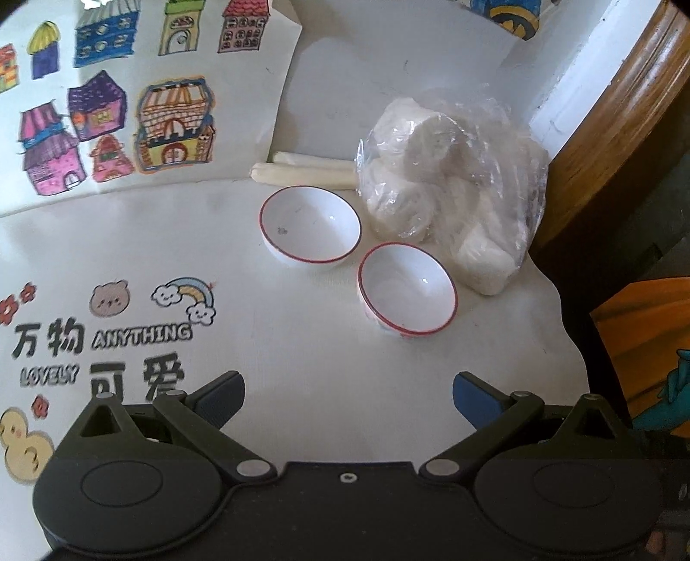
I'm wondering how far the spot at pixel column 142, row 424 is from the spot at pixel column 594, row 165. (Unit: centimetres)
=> 47.1cm.
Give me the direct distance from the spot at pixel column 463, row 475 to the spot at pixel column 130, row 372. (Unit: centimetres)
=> 23.1cm.
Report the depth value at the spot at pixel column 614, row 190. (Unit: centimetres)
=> 29.6cm.
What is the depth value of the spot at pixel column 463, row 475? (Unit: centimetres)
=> 5.5cm.
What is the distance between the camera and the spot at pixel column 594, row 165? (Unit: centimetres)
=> 28.9cm.
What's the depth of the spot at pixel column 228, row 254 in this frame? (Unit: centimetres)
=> 26.8cm.
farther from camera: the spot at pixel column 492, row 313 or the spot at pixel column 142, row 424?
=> The spot at pixel column 492, row 313.
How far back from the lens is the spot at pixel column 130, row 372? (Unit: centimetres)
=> 19.3cm.
